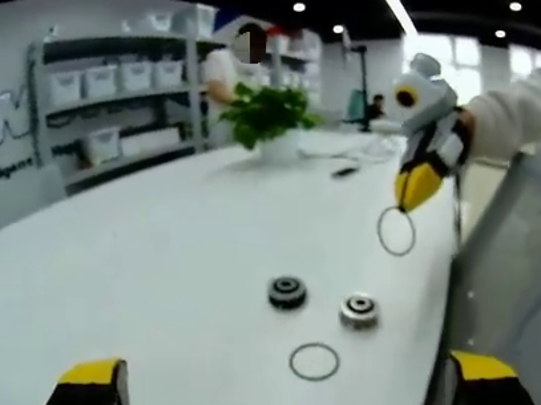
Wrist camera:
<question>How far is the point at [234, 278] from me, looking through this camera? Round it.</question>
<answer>36 cm</answer>
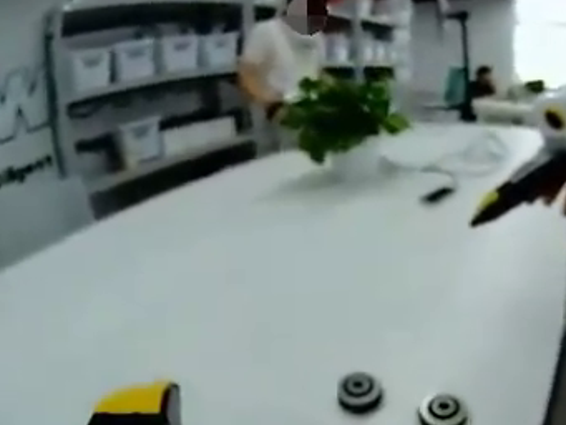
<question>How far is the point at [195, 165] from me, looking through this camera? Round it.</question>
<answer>301 cm</answer>
